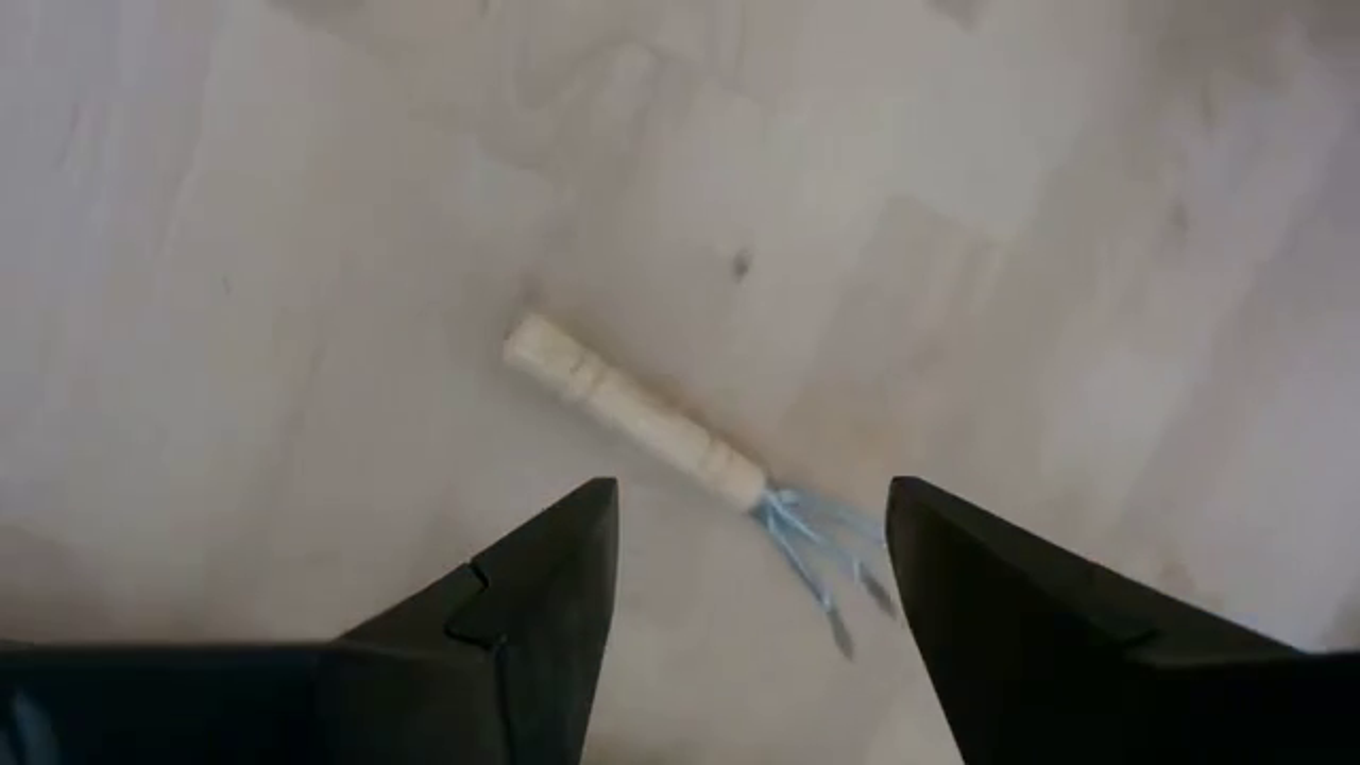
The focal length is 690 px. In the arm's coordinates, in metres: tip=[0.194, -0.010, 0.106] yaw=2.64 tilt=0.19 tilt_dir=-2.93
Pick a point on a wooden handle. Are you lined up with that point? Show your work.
Wooden handle: at (545, 351)
Where the gripper would land: (664, 360)
Offset right in the picture ≈ -0.038 m
Offset up in the picture ≈ 0.004 m
Picture right, in the arm's axes = (cos(yaw), sin(yaw)) = (cos(2.64), sin(2.64)) = (-0.877, 0.481)
Picture up, in the arm's axes = (-sin(yaw), cos(yaw)) = (-0.481, -0.877)
Move = offset right × picture right + offset up × picture up = -0.038 × (-0.877, 0.481) + 0.004 × (-0.481, -0.877) = (0.031, -0.022) m
Target = tip + move = (0.194, -0.010) + (0.031, -0.022) = (0.225, -0.032) m
Distance to move = √(0.031² + (-0.022)²) = 0.038 m
Lined up (within 0.02 m)? 0.038 ≥ 0.02, so no
